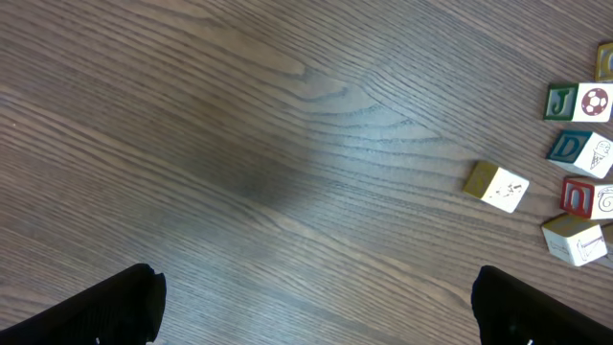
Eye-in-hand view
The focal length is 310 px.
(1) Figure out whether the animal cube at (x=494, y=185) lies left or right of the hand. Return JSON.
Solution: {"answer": "right"}
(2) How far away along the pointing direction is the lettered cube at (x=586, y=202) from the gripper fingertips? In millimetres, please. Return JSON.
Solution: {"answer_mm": 156}
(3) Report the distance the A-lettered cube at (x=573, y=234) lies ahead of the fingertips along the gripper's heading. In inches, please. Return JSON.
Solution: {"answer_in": 5.7}
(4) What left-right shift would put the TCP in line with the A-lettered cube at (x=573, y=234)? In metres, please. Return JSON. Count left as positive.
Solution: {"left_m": -0.229}
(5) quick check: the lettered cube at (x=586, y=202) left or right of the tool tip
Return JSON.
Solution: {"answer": "right"}
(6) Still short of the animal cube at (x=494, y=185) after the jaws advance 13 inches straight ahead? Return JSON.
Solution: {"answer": false}
